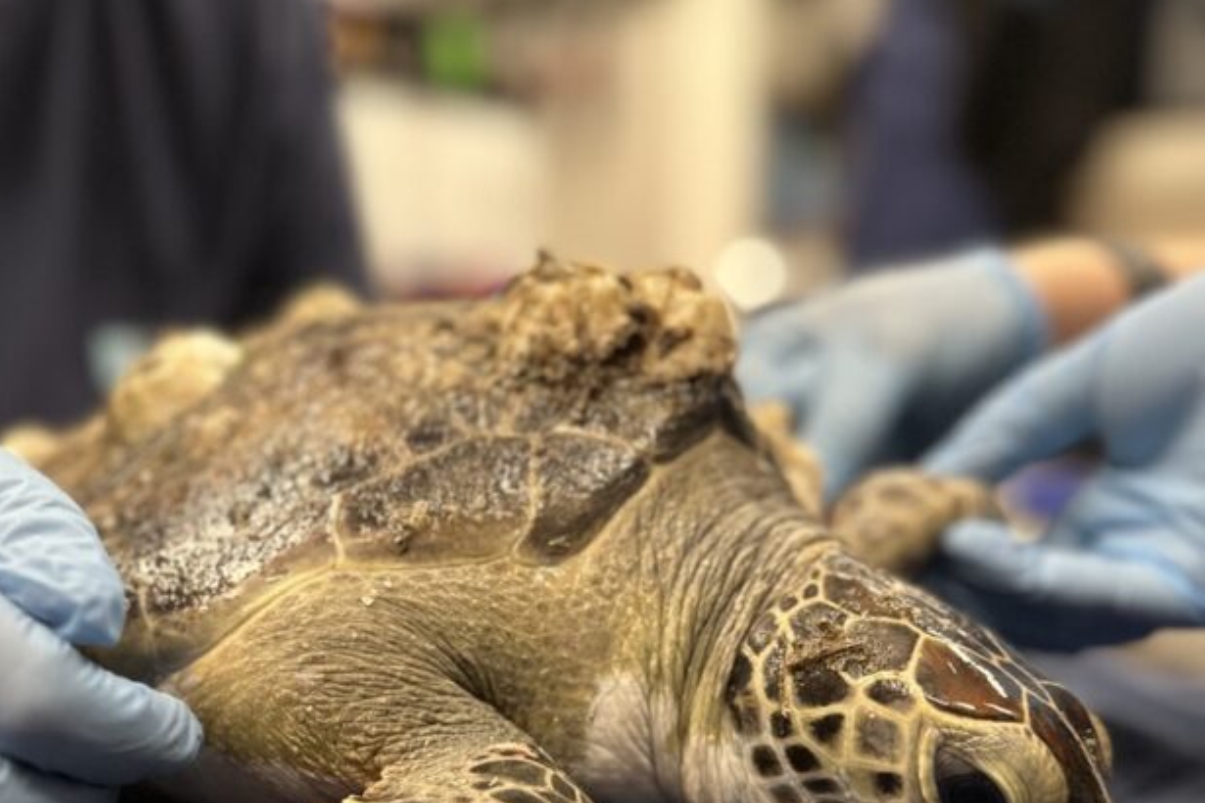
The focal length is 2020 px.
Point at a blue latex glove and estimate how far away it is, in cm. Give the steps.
Pixel: (892, 357)
Edge pixels: (747, 400), (1037, 298)
Apparent span = √((1037 − 747)² + (400 − 298)²) = 307 px
True span ≈ 10.5 cm
Distance from the camera = focal length × true span / apparent span = 2020 × 10.5 / 307 = 69.1 cm
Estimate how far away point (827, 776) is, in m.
0.480
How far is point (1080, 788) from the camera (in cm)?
46.5
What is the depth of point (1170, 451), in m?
0.616
